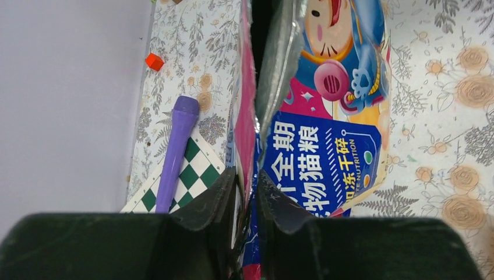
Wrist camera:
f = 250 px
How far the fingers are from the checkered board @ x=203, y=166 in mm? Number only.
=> 337
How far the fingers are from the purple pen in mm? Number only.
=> 339
